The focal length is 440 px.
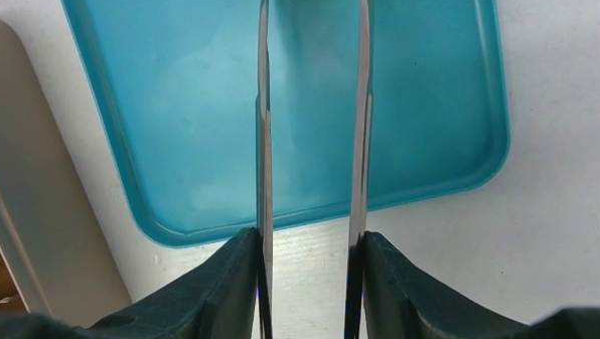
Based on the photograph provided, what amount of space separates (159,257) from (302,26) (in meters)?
0.140

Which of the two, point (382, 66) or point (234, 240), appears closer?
point (234, 240)

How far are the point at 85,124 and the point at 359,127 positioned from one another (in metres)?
0.140

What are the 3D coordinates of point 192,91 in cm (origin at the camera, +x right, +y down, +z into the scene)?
(-5.2, -3.8, 21.6)

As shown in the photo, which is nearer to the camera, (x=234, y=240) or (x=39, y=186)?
(x=234, y=240)

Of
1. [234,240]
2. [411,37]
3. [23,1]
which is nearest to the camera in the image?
[234,240]

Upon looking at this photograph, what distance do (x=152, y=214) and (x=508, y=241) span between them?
182 millimetres

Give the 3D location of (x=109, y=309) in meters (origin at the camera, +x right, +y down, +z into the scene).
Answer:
(-0.098, 0.072, 0.226)

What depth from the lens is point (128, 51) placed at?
217 mm

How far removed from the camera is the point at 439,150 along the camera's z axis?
0.673ft

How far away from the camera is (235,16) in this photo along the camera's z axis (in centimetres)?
20.7

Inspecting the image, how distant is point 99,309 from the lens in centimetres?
21.9

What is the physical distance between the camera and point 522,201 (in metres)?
0.204

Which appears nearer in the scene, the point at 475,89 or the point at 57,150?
the point at 475,89

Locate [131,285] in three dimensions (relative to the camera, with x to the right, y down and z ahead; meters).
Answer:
(-0.093, 0.064, 0.242)

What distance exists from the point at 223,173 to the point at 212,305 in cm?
14.3

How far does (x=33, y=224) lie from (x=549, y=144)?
9.32 inches

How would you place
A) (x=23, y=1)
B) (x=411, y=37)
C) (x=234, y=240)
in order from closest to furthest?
(x=234, y=240) < (x=411, y=37) < (x=23, y=1)

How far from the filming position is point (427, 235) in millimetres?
214

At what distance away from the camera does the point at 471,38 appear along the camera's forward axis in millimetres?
194

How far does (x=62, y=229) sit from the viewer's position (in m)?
0.212

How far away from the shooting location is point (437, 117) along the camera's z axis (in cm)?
20.3

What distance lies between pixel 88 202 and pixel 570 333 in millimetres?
244
